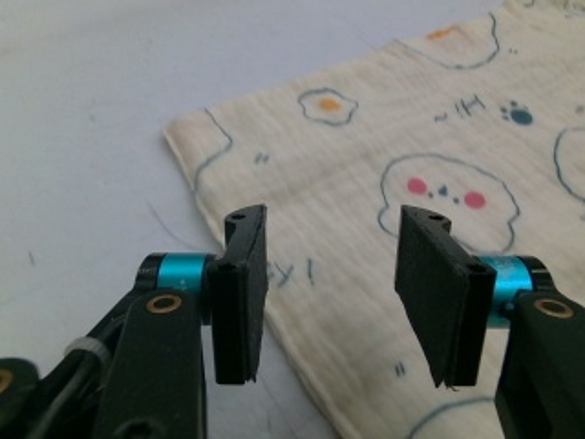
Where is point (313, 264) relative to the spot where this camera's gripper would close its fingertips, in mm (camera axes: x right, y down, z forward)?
(-3, 8, 27)

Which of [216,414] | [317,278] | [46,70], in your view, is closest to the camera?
[216,414]

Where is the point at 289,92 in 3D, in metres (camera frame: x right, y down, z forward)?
(-0.001, -0.062, 0.195)

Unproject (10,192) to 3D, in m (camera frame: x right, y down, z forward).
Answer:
(-0.109, -0.010, 0.152)

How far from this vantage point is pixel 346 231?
15.0 centimetres

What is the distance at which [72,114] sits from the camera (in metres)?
0.179

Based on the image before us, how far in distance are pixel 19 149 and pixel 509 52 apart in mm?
256

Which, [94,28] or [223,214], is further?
[94,28]

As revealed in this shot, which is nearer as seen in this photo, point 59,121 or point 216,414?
point 216,414

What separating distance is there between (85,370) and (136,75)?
0.172m

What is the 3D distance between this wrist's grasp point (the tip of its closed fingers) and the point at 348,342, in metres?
0.035

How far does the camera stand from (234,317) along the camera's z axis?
0.240 feet

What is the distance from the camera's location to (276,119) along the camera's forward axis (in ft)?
0.600

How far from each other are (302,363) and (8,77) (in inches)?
7.60

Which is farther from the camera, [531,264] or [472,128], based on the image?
[472,128]

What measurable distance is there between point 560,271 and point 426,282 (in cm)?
9.0

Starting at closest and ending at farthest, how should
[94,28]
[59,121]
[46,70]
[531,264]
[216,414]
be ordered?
[531,264] < [216,414] < [59,121] < [46,70] < [94,28]

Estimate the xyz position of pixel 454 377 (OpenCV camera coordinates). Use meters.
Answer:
(0.031, 0.030, 0.075)

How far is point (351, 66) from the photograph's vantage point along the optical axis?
0.689ft

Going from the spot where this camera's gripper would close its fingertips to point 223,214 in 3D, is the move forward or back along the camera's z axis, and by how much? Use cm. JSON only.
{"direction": "forward", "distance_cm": 3.8}

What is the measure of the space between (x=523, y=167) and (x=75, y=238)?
185 mm

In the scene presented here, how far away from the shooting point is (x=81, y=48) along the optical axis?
20.8cm

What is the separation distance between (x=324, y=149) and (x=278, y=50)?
77 mm

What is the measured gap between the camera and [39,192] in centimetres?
15.3

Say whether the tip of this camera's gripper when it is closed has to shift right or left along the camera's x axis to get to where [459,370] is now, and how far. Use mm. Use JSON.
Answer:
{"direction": "right", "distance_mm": 21}

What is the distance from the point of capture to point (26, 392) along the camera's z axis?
5.1 cm

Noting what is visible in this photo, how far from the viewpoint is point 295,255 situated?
14.3cm
